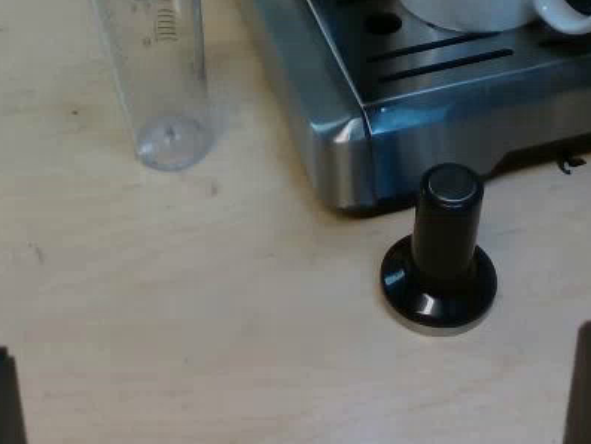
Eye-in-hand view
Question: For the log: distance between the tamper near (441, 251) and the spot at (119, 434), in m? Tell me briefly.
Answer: 0.147 m

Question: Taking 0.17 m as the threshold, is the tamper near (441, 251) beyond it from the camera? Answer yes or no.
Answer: yes

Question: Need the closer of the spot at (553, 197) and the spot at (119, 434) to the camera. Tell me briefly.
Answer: The spot at (119, 434).

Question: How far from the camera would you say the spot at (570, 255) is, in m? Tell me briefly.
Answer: About 0.411 m from the camera.

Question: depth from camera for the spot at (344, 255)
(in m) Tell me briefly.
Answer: Estimated at 0.413 m.

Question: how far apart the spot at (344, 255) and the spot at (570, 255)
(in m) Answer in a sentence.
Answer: That's roughly 0.101 m.

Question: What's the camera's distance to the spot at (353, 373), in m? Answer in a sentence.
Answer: The depth is 0.373 m.

